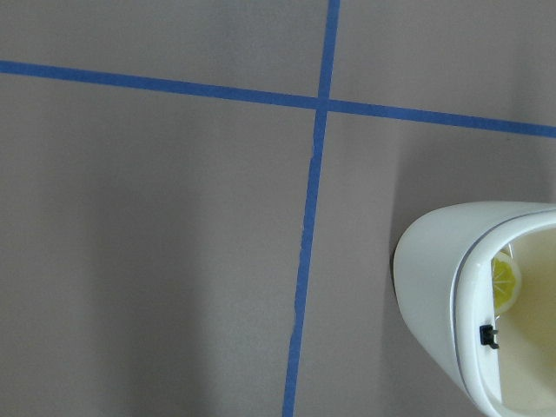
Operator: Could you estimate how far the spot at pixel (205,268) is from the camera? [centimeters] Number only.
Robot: 35.3
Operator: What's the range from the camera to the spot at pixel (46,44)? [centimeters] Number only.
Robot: 33.2
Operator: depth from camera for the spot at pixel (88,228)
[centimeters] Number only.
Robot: 34.4
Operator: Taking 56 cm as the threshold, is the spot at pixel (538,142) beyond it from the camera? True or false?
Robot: false
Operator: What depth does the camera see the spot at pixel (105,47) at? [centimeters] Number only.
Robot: 33.5
